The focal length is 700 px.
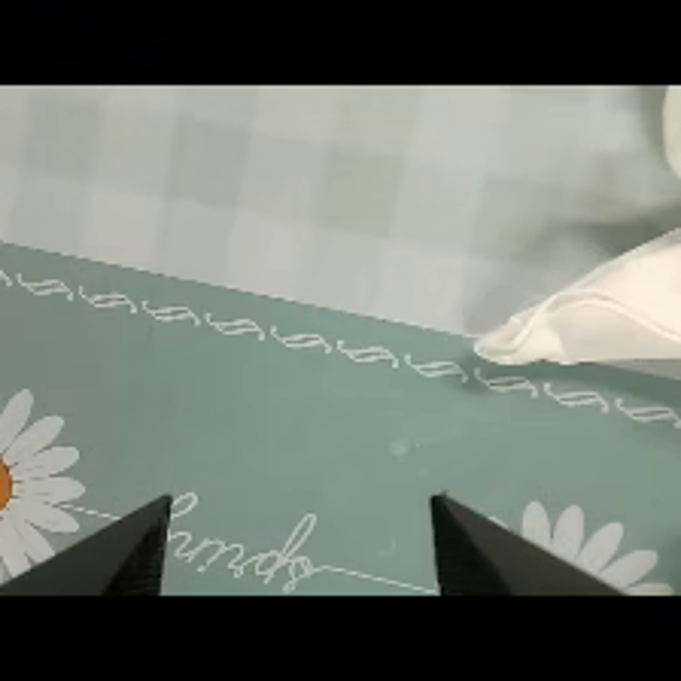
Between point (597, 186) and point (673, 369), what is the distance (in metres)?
0.10

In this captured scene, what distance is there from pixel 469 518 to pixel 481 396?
19.1cm

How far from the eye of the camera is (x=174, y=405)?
1.239 ft

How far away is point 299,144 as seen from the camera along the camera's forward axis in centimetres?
35.7

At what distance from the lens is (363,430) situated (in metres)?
0.37

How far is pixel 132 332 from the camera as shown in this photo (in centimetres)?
37.7

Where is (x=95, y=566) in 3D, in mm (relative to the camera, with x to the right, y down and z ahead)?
(-41, 39, 143)

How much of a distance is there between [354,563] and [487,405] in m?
0.11

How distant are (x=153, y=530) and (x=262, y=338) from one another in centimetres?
20.5

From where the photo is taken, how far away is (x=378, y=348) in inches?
14.28

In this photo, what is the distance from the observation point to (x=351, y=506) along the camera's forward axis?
370mm

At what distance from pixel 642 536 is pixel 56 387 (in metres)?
0.32

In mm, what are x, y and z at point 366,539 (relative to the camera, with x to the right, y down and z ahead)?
(37, 86, 369)

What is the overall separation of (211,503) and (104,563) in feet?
0.77

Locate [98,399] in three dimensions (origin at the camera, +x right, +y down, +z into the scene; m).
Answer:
(-0.108, 0.012, 0.382)

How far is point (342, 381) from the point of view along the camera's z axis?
366 millimetres

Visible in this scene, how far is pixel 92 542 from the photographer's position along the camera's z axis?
0.16 m

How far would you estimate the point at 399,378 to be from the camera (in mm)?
362
